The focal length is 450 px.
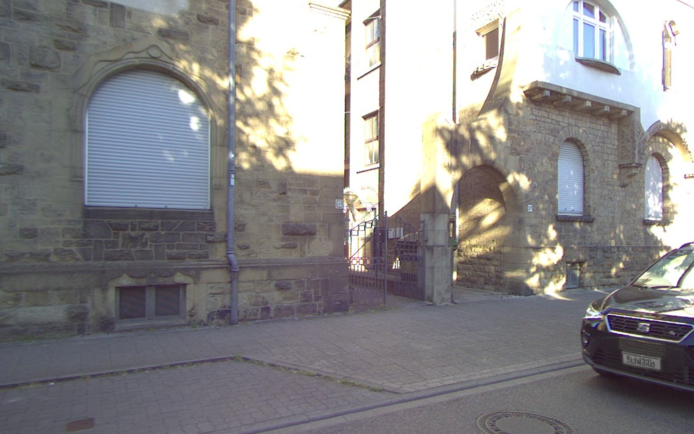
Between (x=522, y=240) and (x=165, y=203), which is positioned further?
(x=522, y=240)

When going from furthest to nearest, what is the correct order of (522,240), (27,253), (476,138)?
(522,240) → (476,138) → (27,253)

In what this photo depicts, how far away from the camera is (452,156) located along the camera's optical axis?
9925mm

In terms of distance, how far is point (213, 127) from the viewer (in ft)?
24.5

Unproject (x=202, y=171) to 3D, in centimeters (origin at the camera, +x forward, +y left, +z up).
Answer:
(752, 238, 72)

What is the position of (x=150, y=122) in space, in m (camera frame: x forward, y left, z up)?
(7.17, 3.07, 1.42)

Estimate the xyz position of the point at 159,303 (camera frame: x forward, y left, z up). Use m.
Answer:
(7.11, 2.94, -1.31)

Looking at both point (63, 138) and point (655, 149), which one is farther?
point (655, 149)

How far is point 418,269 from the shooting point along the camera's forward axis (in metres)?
9.95

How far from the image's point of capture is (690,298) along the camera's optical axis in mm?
4340

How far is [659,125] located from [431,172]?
8.67 meters

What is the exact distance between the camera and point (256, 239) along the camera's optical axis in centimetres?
775

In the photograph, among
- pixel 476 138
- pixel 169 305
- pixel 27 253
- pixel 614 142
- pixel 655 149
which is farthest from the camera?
pixel 655 149

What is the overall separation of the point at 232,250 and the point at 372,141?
1332cm

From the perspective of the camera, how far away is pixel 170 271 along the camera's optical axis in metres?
6.98

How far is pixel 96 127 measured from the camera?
268 inches

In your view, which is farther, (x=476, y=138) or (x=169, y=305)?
(x=476, y=138)

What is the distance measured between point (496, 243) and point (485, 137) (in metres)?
2.76

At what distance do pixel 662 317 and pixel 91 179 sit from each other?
7398 millimetres

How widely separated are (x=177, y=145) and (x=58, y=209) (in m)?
1.91

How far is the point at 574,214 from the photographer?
1194 centimetres

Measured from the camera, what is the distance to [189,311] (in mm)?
7089

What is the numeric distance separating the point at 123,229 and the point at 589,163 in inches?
460
